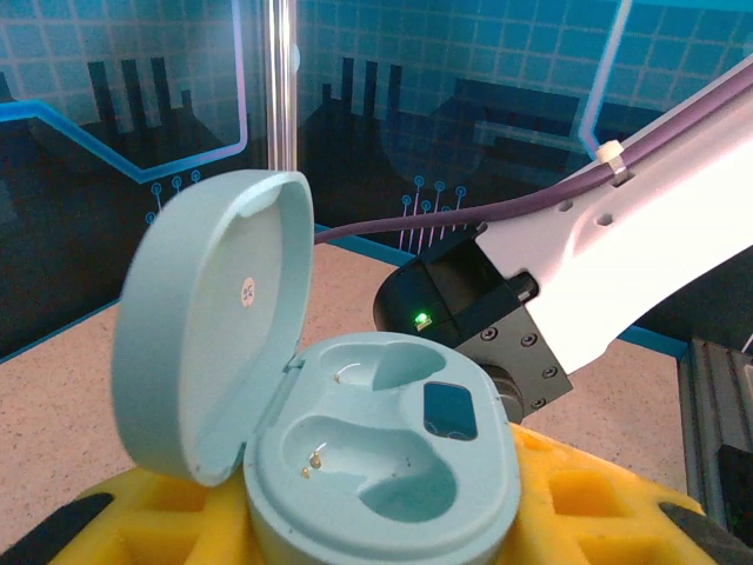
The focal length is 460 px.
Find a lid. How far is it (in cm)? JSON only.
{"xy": [215, 297], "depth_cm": 7.1}
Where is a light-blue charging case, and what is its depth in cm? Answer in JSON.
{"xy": [361, 477], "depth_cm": 6.8}
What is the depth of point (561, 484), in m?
0.07
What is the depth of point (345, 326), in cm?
62.3
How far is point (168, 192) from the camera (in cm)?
67.8
